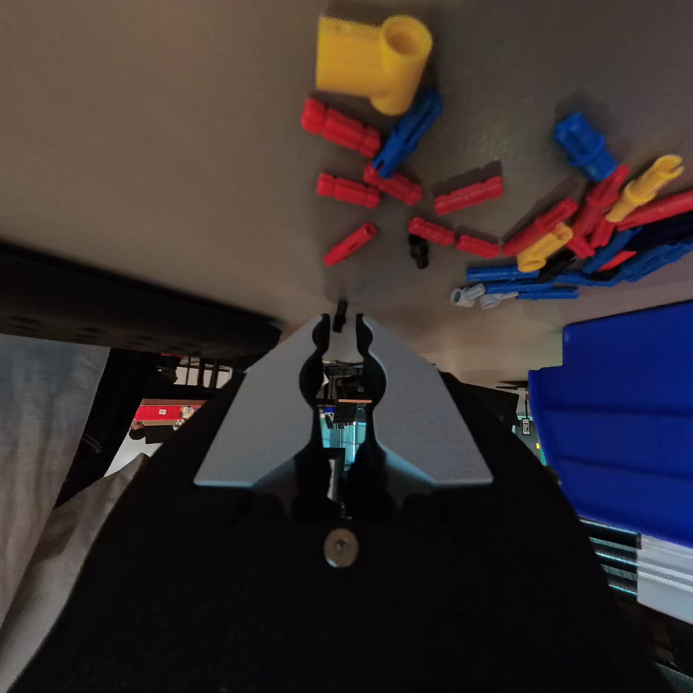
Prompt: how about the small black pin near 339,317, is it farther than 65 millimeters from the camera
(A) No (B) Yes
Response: B

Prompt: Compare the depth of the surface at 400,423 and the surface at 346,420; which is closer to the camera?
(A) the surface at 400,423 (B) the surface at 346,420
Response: A

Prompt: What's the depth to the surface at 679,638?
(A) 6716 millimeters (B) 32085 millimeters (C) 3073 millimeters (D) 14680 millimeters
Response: C

